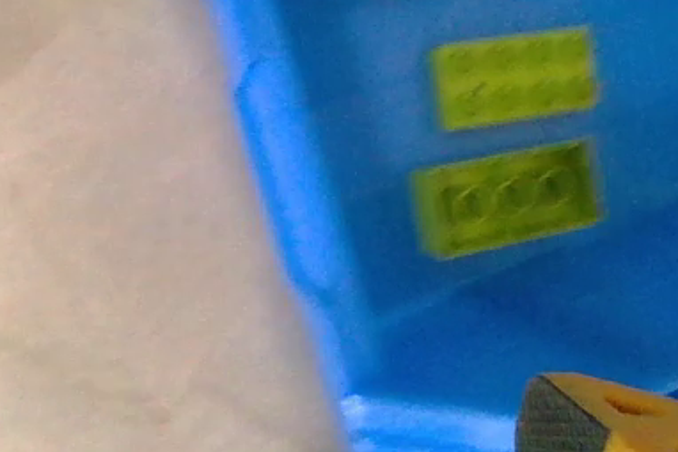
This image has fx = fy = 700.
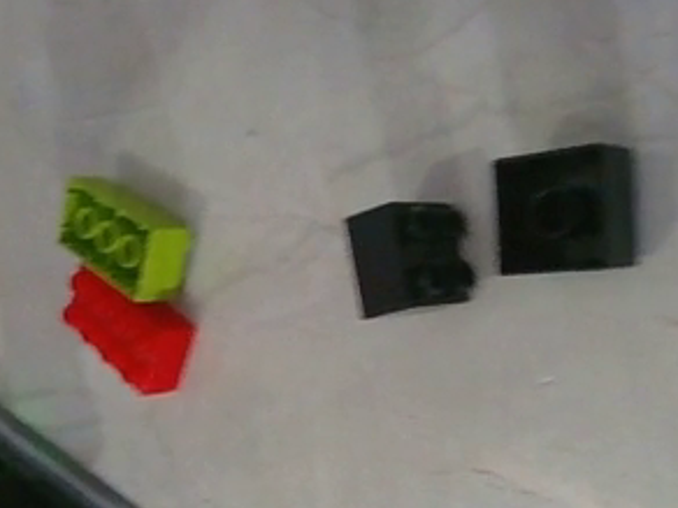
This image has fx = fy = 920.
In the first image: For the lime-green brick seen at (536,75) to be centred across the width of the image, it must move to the left.
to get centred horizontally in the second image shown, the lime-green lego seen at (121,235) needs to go right.
